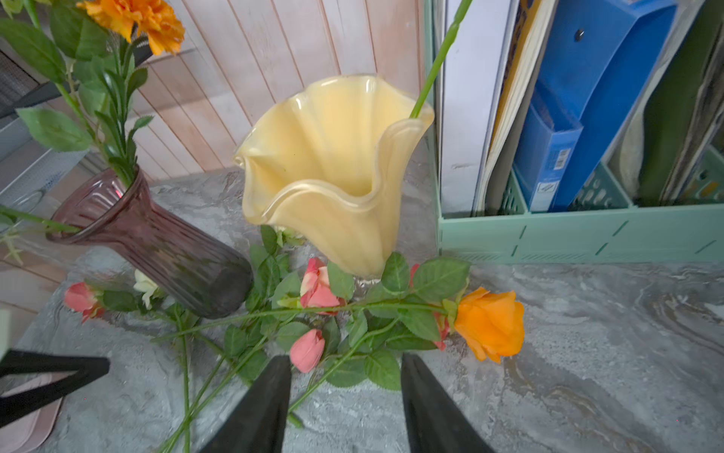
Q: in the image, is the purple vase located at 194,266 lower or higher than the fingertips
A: higher
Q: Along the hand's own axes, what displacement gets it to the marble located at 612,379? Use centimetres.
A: right 24.9cm, then down 14.2cm, then forward 9.2cm
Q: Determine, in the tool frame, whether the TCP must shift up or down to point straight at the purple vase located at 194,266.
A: down
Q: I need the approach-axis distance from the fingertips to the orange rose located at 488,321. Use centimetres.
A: 11.2cm
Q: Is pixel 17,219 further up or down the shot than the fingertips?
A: up
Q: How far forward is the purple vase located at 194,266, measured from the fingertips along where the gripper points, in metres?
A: 0.199m
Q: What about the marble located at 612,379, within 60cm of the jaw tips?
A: yes
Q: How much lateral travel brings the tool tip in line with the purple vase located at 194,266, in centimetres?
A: left 19.5cm
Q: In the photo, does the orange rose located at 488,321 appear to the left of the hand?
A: no
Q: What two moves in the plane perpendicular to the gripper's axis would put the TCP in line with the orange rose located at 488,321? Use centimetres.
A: right 13.1cm, then down 9.5cm
